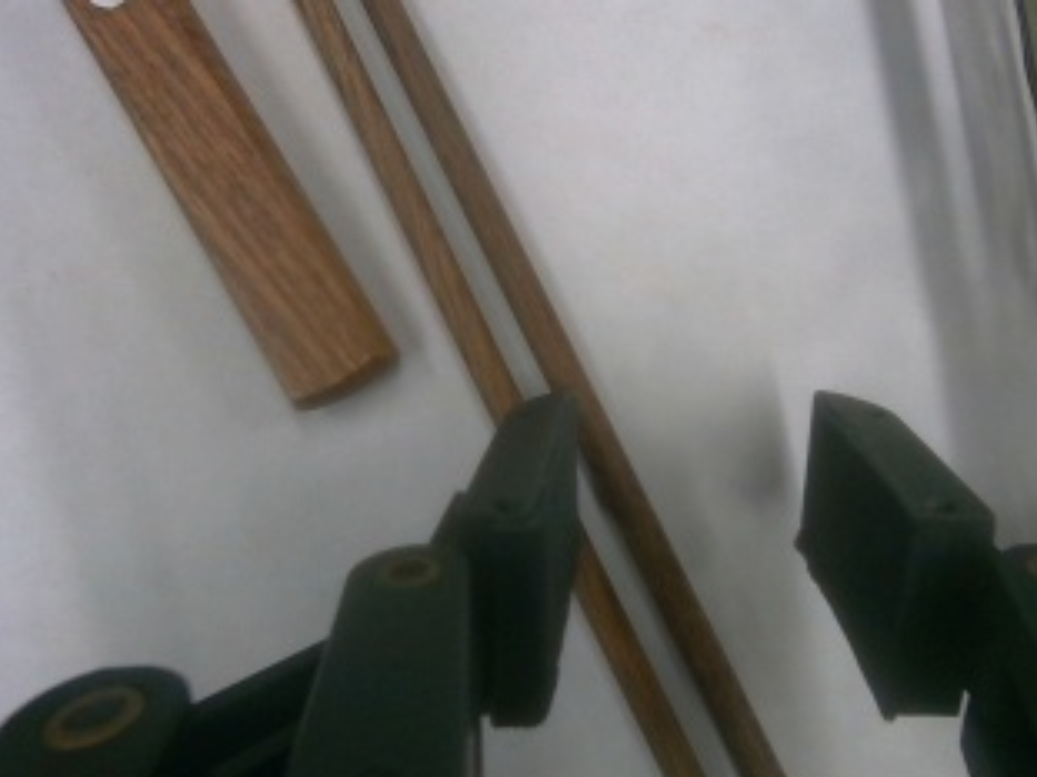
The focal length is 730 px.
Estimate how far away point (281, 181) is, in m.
0.103
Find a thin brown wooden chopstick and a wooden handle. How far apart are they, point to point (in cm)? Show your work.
Thin brown wooden chopstick: pixel (638, 678), depth ≈ 11.9 cm
Wooden handle: pixel (321, 341), depth ≈ 10.4 cm
Difference in the image plane ≈ 7.1 cm
Depth difference = 11.9 - 10.4 = 1.5 cm
Total distance = √(difference in the image plane² + depth difference²) = √(7.1² + 1.5²) = 7.3 cm
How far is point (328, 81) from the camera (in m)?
0.112
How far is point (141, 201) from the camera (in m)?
0.110
